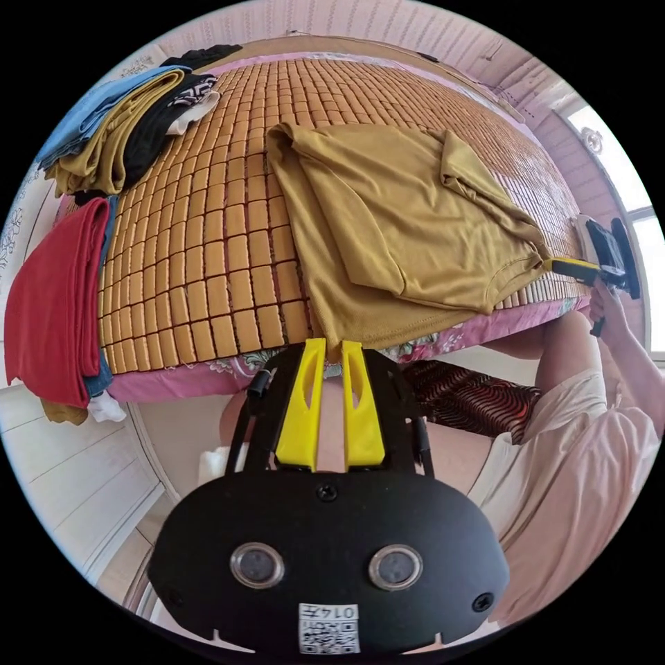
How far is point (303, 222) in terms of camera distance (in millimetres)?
180

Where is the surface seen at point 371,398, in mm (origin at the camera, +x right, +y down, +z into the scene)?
(16, 25, 82)

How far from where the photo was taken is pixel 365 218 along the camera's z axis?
186 mm

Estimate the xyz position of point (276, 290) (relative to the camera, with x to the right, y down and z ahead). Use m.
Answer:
(-0.057, -0.049, 0.183)

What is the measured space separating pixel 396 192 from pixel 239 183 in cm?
19.1

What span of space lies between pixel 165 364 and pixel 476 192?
497 millimetres

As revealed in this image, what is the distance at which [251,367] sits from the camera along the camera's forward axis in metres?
0.190

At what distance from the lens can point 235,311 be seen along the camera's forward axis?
177 mm

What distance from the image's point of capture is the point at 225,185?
0.168 metres

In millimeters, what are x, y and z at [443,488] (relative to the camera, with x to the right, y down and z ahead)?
(34, 46, 44)

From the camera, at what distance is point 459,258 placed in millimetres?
204

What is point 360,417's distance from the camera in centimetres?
7.4

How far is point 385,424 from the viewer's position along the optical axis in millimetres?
71

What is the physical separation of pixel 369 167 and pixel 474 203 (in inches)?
6.78

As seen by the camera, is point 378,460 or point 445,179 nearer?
point 378,460

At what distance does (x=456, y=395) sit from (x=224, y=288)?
52.4 cm

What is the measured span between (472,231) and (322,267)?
0.730 ft

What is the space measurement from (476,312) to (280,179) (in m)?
0.281

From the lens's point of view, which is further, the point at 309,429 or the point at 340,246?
the point at 340,246

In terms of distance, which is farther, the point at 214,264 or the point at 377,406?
the point at 214,264

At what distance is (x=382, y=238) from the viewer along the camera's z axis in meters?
0.188
